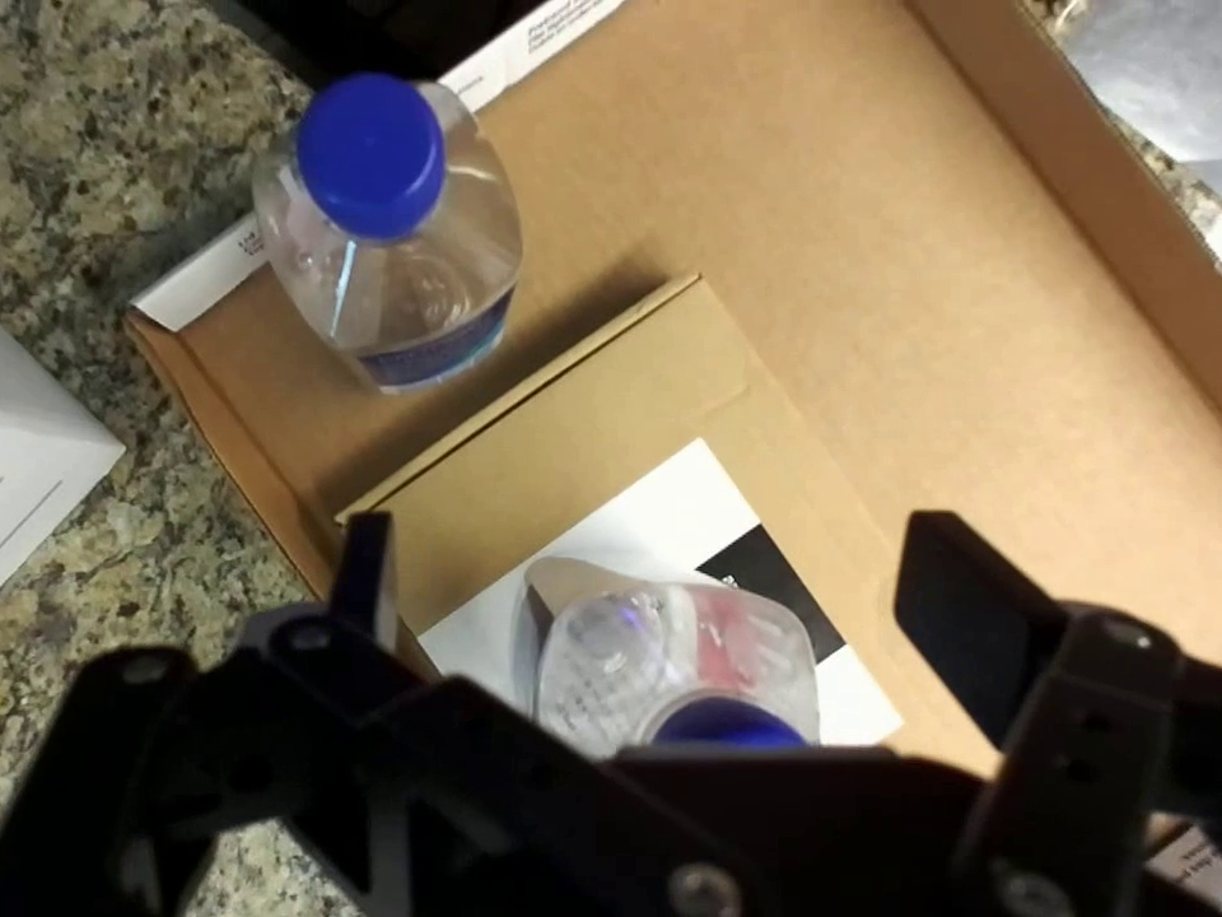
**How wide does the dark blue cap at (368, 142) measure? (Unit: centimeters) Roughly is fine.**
The dark blue cap at (368, 142): about 3 cm.

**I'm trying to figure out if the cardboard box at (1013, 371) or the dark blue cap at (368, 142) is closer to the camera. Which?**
Should be the dark blue cap.

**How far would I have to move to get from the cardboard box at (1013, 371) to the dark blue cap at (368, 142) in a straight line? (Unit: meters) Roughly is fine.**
Best guess: 0.30 m.

